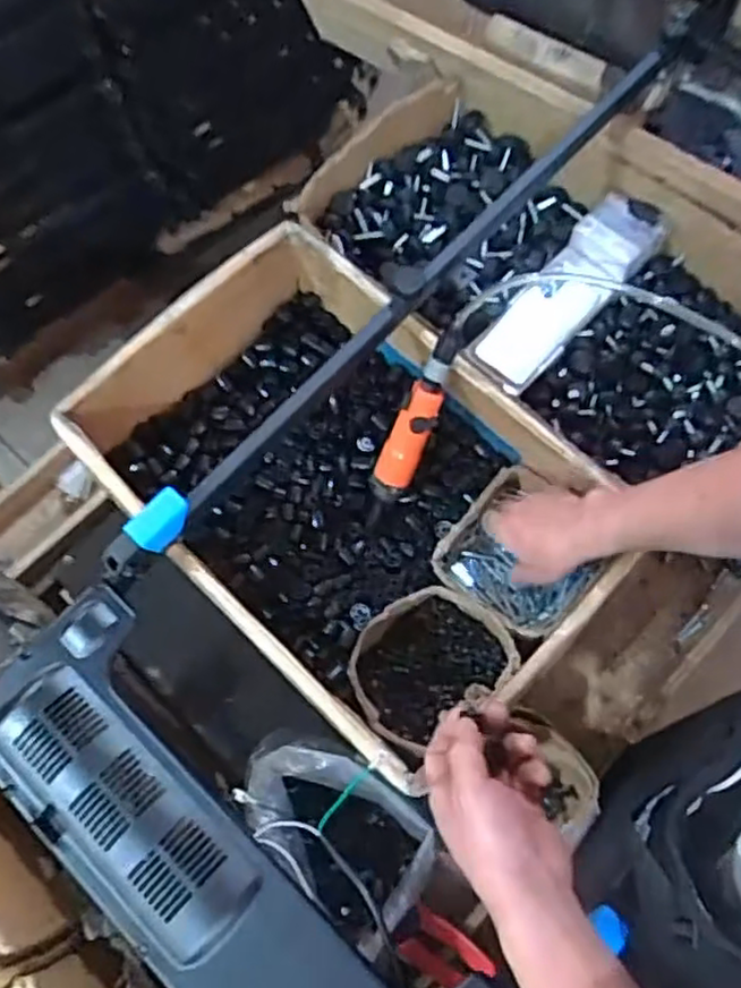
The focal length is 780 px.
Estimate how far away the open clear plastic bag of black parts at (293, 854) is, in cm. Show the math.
Edge pixels: (260, 743), (414, 909)
Real size ≈ 20.6 cm
Size in the image = √((414 − 260)² + (909 − 743)²) = 226 px
Distance from the camera = focal length × real size / size in the image = 780 × 20.6 / 226 = 71.1 cm
